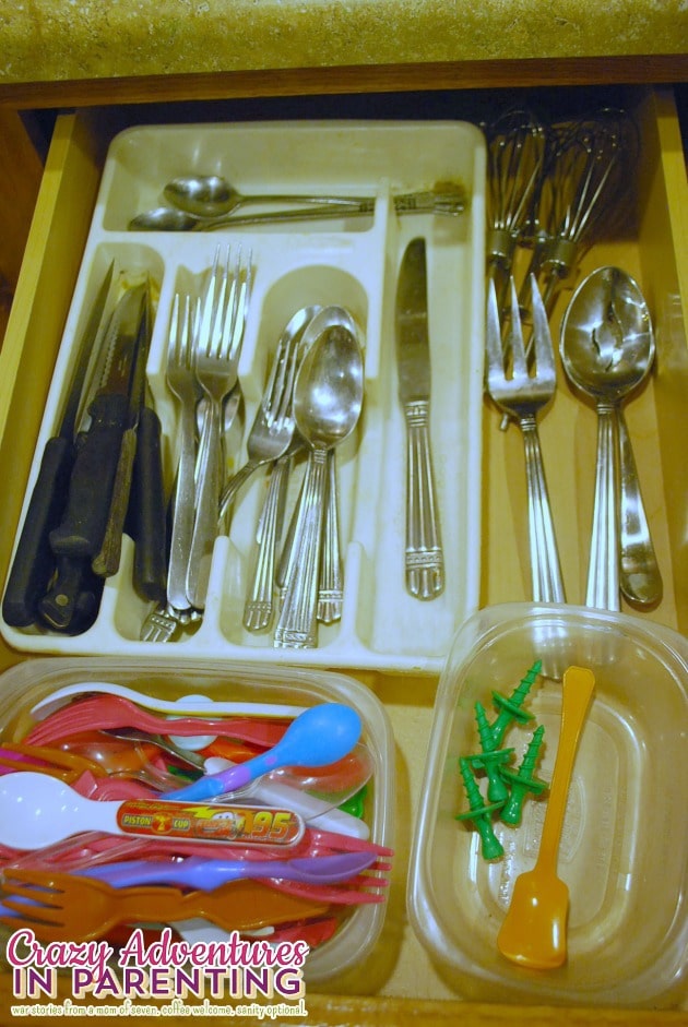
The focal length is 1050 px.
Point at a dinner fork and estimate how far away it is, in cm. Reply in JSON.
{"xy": [215, 390], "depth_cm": 56.1}
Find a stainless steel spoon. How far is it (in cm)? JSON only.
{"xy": [320, 434], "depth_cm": 55.4}
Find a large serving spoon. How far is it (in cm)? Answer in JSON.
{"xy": [611, 379], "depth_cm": 56.0}
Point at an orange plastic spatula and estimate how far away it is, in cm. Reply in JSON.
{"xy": [543, 883], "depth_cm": 46.0}
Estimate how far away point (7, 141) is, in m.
0.557
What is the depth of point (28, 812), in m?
0.459
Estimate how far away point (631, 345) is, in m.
0.560
